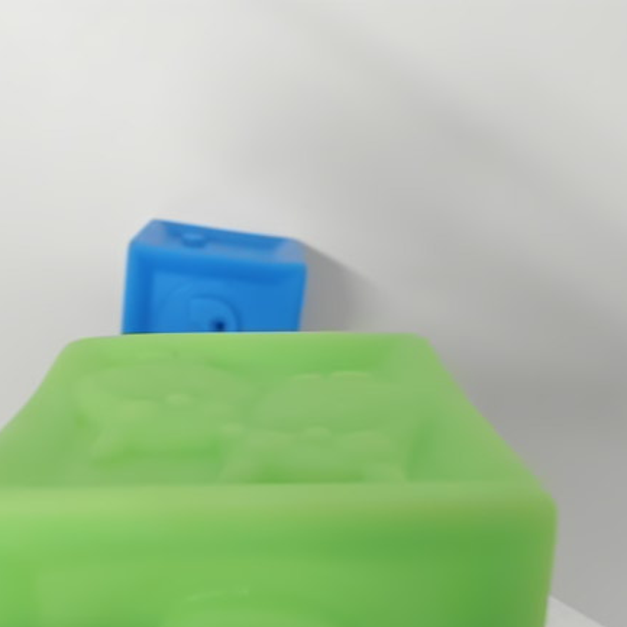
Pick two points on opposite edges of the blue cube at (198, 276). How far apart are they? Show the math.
Physical size ~ 5.4 cm
Opposite edges: (126, 276), (306, 276)
Apparent size = 306 - 126 = 180 px
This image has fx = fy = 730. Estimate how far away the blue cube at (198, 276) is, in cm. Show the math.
Depth = focal length * physical size / apparent size = 730 * 5.4 / 180 = 21.9 cm
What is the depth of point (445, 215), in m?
0.263
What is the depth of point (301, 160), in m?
0.258
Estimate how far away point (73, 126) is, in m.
0.256
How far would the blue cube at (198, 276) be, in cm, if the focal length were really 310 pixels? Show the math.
Depth = focal length * physical size / apparent size = 310 * 5.4 / 180 = 9.3 cm
